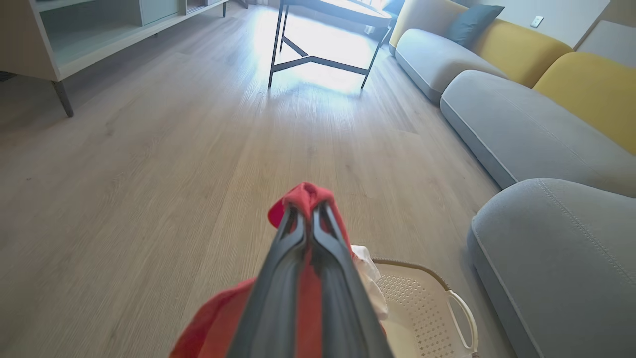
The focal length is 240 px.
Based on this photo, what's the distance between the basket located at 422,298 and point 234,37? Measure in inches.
About 79.5 in apart.

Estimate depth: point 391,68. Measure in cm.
226.5 cm, roughly.

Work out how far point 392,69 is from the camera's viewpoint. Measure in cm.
Its depth is about 224.8 cm.

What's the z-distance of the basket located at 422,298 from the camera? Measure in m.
The depth is 0.546 m.

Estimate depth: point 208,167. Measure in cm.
I'd say 80.5 cm.

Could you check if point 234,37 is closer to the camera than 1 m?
nope

